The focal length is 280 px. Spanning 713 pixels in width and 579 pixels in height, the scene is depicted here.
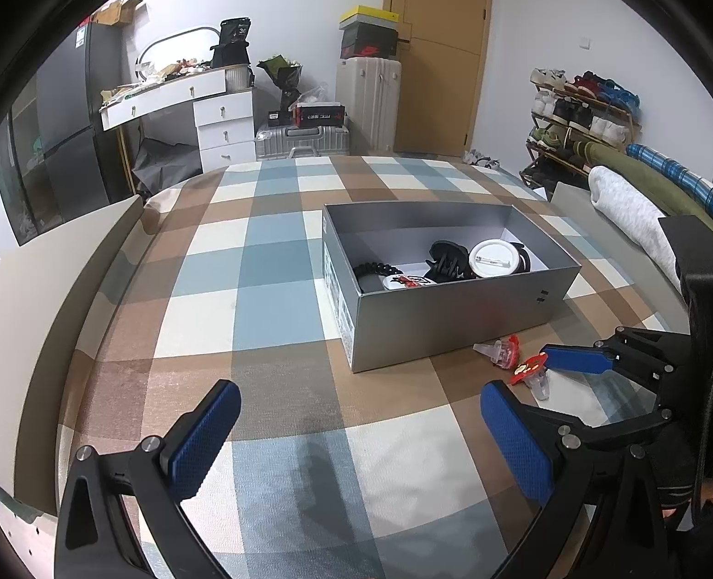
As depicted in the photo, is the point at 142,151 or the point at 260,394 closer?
the point at 260,394

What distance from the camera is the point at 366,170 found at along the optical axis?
0.447 metres

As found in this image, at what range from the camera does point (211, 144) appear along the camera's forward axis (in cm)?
130.3

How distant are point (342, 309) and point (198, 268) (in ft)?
0.513

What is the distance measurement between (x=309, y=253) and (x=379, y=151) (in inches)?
59.85

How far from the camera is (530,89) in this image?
1.310 m

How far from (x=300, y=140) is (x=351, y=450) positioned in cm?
139.5

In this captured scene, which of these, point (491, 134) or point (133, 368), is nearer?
point (133, 368)

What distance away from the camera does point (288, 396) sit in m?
0.150

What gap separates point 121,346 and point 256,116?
64.04 inches

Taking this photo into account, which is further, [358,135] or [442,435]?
[358,135]

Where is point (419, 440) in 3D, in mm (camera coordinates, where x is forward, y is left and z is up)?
(135, -34, -82)

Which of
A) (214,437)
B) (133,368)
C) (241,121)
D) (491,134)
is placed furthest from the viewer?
(491,134)

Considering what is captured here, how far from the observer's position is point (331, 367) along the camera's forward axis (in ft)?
0.550

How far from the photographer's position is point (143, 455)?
0.174ft

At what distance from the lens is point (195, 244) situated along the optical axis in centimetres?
26.0

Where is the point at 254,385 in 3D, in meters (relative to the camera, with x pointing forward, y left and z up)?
(0.154, 0.061, -0.056)

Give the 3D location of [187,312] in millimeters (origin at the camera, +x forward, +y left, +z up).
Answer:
(192, 132, -17)

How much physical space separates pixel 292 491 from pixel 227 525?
0.041 meters

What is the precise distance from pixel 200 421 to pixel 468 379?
0.153 metres

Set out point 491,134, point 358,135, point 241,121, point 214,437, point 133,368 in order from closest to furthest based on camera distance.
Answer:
1. point 214,437
2. point 133,368
3. point 241,121
4. point 358,135
5. point 491,134

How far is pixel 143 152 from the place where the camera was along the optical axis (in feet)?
4.208

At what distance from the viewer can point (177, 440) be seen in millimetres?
63
